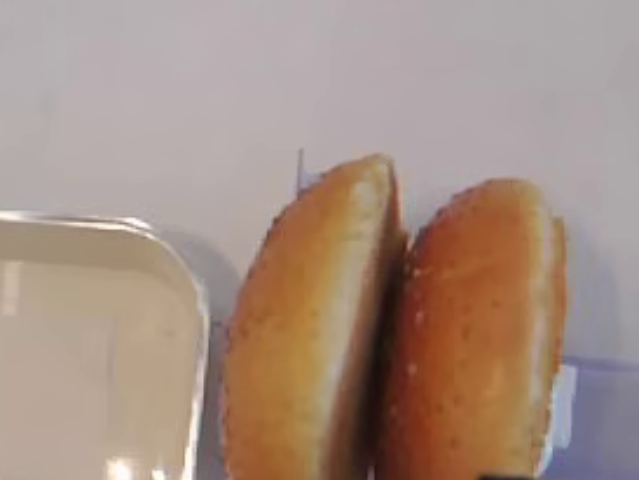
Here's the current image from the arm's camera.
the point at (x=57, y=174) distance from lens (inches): 14
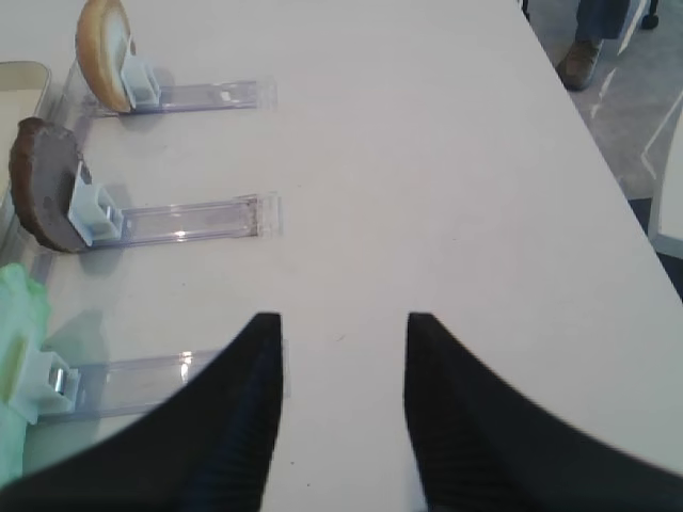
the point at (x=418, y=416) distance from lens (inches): 4
